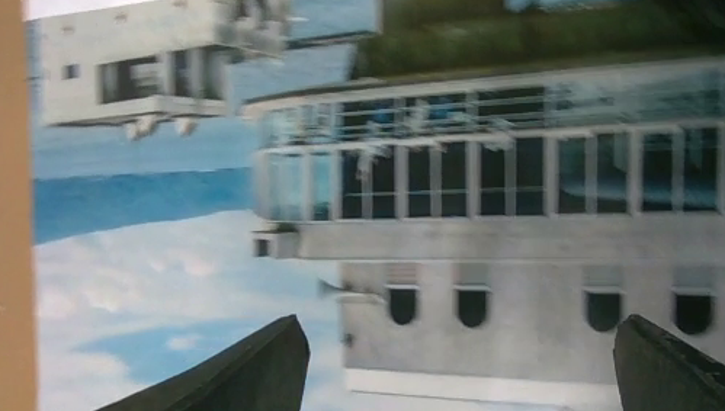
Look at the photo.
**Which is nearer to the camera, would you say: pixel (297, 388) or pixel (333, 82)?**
Pixel (297, 388)

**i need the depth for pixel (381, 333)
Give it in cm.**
30.7cm

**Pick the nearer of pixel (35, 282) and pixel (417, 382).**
Pixel (417, 382)

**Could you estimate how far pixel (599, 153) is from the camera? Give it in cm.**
26.3cm

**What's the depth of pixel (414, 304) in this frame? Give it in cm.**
30.0cm

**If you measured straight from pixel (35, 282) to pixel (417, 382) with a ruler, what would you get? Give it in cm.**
25.6cm

